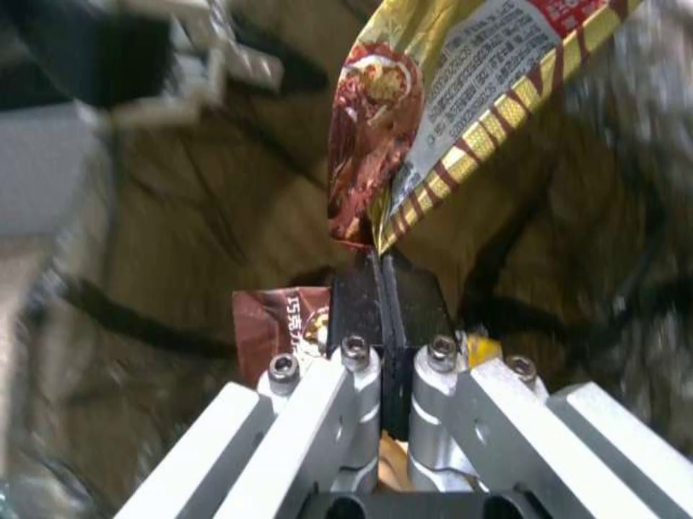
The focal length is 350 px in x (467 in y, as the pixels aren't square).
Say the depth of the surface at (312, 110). 51.9 centimeters
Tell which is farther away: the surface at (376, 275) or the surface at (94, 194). the surface at (94, 194)
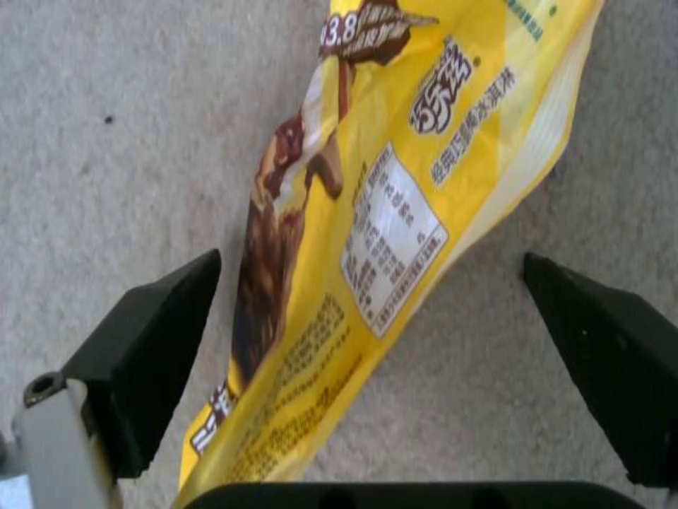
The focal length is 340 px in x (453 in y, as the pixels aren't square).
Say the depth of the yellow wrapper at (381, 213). 9.3 centimeters
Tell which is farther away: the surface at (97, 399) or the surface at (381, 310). the surface at (381, 310)
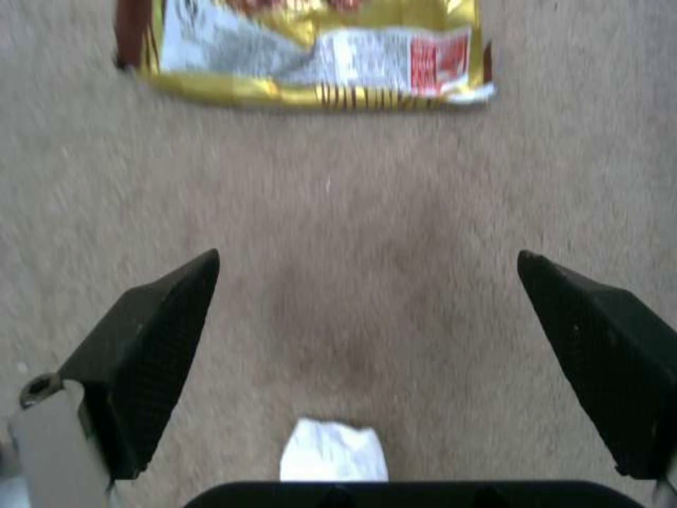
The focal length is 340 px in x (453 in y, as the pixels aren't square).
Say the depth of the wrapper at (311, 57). 18.7 centimeters
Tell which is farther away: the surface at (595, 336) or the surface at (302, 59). the surface at (302, 59)
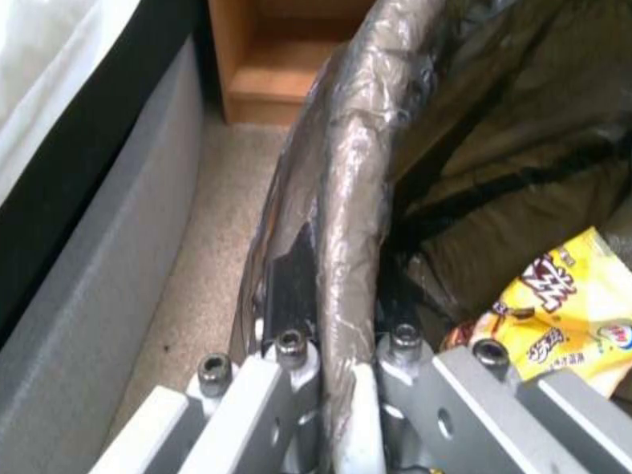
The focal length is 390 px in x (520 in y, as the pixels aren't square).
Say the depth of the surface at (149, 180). 59.0 centimeters
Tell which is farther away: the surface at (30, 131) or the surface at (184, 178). the surface at (184, 178)
